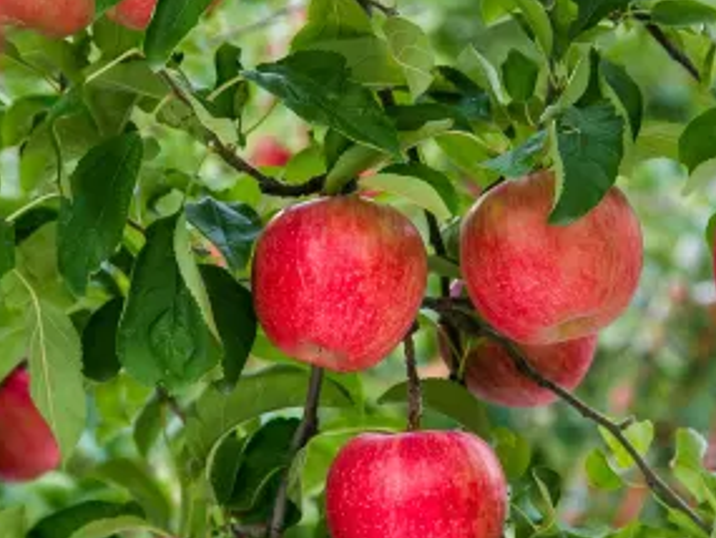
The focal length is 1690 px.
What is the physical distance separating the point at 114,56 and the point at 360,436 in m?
0.28

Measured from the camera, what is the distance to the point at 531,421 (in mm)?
2996

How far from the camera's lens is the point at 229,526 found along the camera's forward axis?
1.09 m

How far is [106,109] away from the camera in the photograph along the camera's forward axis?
39.9 inches

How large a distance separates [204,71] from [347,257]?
30.2 inches

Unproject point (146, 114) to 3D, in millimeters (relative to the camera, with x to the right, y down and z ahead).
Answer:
(-126, -93, 1009)

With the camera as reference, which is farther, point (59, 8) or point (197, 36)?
point (197, 36)

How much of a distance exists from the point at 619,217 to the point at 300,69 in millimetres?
229

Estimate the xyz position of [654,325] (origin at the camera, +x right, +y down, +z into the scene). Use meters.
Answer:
(0.62, 0.12, 3.53)

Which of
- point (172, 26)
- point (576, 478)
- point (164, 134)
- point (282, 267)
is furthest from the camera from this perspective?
point (576, 478)

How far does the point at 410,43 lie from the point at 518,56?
0.09 m

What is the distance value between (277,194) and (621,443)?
0.27 metres

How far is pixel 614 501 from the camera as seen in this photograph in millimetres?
3688

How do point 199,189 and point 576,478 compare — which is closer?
point 199,189

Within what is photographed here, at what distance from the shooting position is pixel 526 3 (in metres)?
0.93

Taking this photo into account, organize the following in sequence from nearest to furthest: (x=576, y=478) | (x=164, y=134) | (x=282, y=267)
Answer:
(x=282, y=267)
(x=164, y=134)
(x=576, y=478)

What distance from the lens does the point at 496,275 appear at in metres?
0.98

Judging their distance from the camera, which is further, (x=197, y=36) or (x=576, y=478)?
(x=576, y=478)

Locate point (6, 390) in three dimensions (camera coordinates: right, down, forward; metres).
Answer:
(-0.30, 0.11, 1.46)

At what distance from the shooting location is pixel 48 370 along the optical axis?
1.00 metres

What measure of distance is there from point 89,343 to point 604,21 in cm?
38

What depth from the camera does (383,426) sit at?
1132 millimetres

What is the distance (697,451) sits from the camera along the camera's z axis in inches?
40.5
